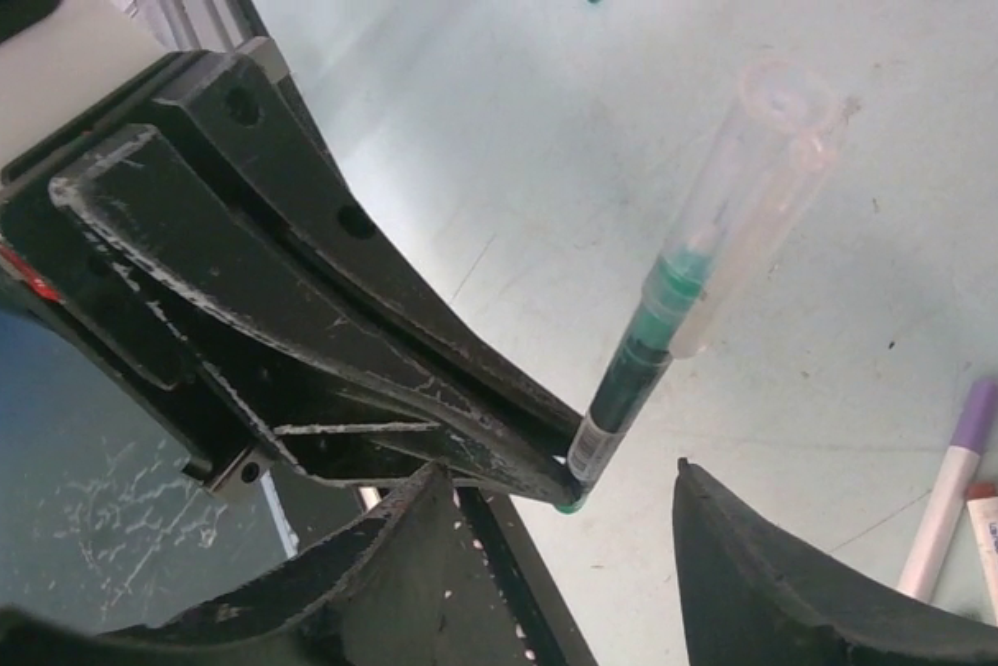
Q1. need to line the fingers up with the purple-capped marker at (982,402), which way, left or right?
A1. right

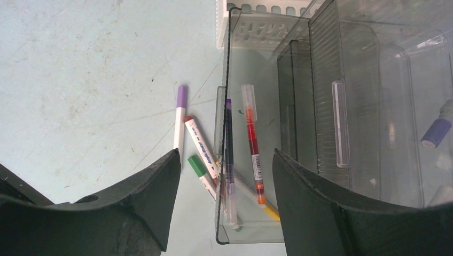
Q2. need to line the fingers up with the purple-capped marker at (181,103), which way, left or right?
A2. left

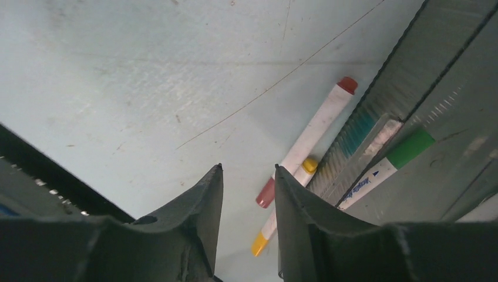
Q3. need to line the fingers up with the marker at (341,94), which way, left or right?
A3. right

